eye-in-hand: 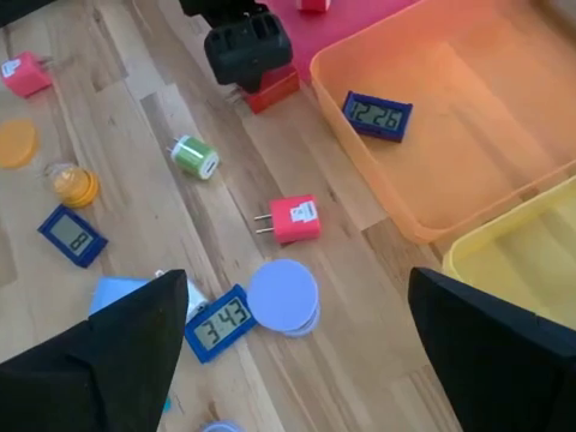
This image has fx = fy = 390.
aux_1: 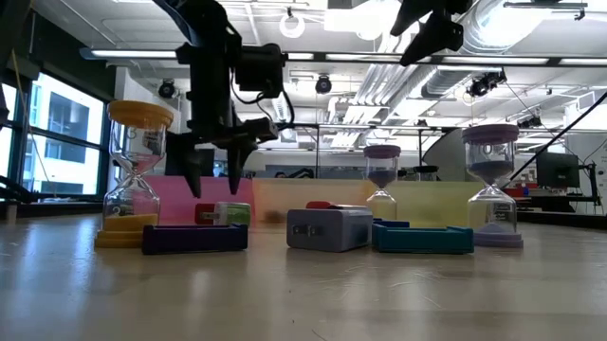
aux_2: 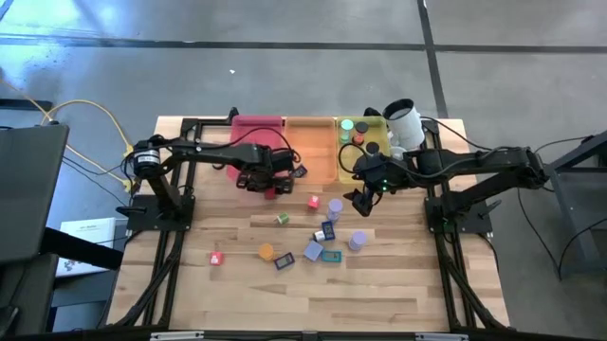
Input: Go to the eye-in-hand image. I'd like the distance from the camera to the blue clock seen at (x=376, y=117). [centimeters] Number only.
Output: 37
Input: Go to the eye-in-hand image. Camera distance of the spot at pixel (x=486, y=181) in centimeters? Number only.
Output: 35
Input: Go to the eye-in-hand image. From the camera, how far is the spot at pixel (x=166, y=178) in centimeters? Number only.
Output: 39
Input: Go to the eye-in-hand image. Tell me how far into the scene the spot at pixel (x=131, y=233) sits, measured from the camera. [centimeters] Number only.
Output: 37
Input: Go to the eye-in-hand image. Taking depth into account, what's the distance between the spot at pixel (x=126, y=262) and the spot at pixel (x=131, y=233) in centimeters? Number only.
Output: 3
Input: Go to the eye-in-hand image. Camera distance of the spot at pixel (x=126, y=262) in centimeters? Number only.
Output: 36
